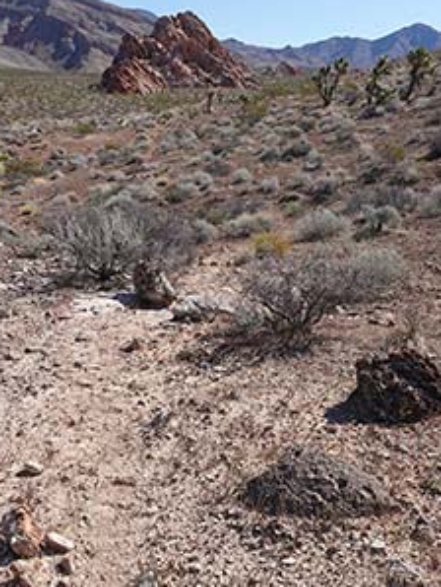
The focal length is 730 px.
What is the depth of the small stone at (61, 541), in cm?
409.0
